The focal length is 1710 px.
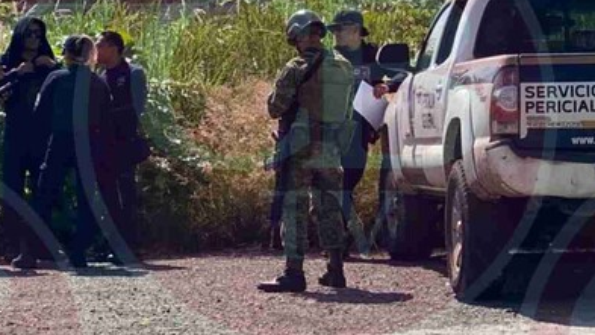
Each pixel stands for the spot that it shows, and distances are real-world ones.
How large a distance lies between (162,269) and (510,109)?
384cm

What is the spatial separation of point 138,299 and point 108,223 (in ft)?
7.91

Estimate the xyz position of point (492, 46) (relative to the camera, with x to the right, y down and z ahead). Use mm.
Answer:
(1250, -775, 10898)

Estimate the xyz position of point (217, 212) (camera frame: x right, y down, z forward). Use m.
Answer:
(-0.65, 0.37, 13.97)

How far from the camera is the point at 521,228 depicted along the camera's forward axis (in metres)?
9.91

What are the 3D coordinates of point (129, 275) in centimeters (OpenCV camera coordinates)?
(-117, 75, 1189)

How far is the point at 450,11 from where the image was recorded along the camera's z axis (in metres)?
11.7

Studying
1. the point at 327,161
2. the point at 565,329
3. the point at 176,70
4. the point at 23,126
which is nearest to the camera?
the point at 565,329

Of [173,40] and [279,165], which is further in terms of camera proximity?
[173,40]

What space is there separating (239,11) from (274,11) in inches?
15.6

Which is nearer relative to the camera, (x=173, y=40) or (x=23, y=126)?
(x=23, y=126)

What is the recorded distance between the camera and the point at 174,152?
14.1 m

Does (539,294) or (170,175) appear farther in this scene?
(170,175)

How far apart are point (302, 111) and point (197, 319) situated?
5.54 feet

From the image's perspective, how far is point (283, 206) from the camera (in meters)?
10.8

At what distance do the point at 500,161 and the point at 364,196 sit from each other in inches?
194

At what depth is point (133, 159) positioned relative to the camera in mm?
12941

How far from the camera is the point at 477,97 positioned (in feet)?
32.0

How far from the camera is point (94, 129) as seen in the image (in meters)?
12.3

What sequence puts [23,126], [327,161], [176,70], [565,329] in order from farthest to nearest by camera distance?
1. [176,70]
2. [23,126]
3. [327,161]
4. [565,329]

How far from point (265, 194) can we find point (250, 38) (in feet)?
15.1

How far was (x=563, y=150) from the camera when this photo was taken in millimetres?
9431

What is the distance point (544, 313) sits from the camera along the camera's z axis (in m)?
9.75
